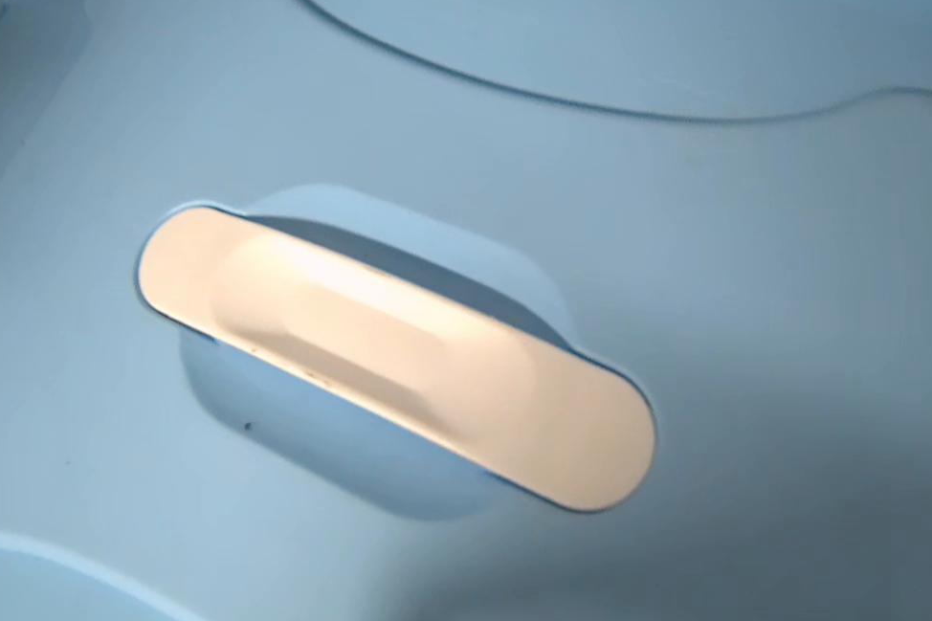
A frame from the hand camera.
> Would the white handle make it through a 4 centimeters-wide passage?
yes
